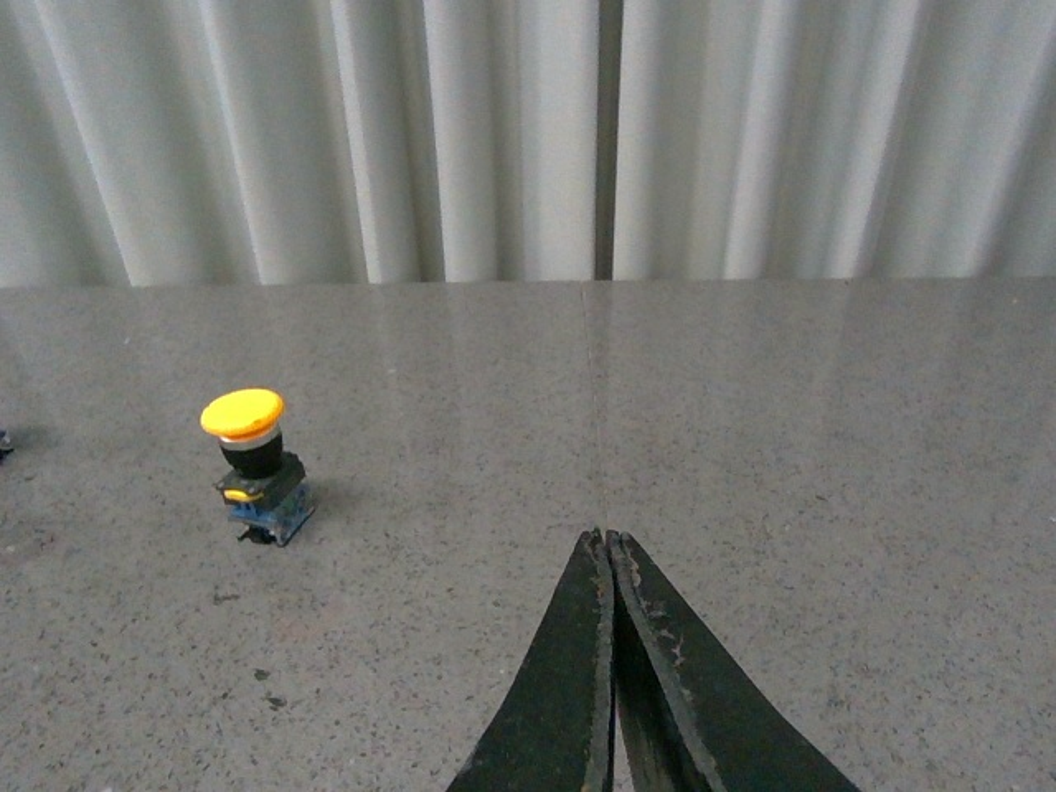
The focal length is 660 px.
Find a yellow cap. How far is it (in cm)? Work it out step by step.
Position in the image: (248, 413)
Edge pixels: (202, 414), (281, 414)
Apparent span = 281 - 202 = 79 px
Physical span ≈ 3.8 cm
Distance = focal length × physical span / apparent span = 660 × 3.8 / 79 = 31.7 cm
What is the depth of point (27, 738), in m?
0.256
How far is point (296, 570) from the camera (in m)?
0.334
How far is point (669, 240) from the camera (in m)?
0.693
